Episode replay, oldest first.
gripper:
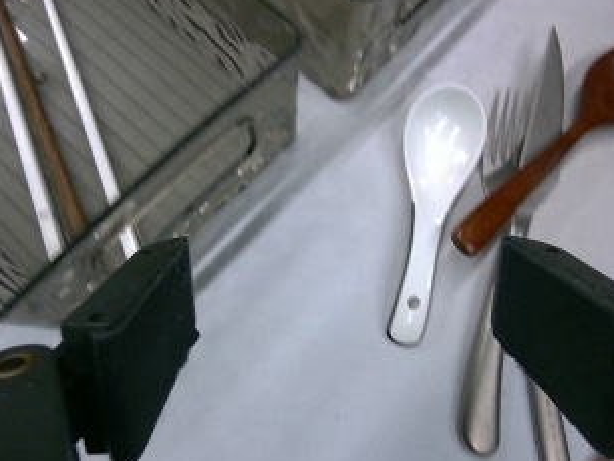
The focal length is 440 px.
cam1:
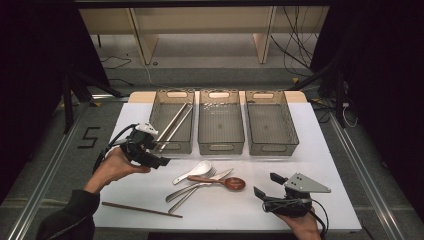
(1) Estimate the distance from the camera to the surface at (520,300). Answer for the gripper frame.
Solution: 8.7 centimetres
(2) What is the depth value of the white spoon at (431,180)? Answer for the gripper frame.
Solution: 22.4 centimetres
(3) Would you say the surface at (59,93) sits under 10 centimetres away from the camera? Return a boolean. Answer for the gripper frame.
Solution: false
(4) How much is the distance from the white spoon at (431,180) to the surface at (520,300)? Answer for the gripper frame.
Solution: 14.4 centimetres
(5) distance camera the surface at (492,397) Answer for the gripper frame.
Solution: 20.3 centimetres
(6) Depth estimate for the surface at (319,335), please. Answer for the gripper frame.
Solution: 21.1 centimetres
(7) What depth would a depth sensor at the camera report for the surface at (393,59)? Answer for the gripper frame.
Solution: 25.8 centimetres
